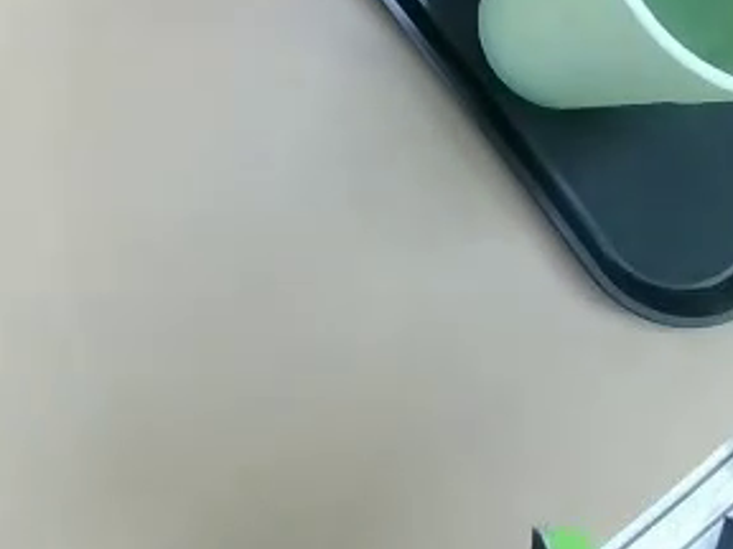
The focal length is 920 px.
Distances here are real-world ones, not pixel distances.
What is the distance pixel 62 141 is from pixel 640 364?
23.8 cm

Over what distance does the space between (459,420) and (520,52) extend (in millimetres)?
142

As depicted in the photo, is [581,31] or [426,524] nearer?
[581,31]

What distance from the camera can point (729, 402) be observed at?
1.201 ft

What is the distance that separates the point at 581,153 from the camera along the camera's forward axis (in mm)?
339

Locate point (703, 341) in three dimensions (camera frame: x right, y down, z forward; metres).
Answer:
(0.138, 0.028, 0.361)

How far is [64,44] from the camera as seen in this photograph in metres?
0.312

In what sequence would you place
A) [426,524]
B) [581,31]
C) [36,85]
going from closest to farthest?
[581,31], [36,85], [426,524]

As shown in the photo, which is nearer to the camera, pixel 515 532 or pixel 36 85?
pixel 36 85

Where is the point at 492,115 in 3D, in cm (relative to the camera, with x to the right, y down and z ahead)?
(4.6, -5.7, 33.0)

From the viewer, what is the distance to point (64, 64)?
31.4cm

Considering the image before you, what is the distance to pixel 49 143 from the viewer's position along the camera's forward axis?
316 mm

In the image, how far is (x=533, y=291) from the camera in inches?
13.72

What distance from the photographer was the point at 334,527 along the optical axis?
1.144ft

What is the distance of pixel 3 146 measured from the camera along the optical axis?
314mm

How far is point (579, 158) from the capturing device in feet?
1.115

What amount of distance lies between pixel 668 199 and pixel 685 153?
2.0 cm

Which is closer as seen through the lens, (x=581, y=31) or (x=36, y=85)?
(x=581, y=31)

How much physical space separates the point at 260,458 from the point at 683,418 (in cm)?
17.1

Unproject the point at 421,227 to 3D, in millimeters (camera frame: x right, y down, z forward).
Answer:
(20, -17, 339)

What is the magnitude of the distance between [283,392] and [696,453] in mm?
173

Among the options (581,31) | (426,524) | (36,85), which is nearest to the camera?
(581,31)

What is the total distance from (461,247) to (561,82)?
0.269 ft
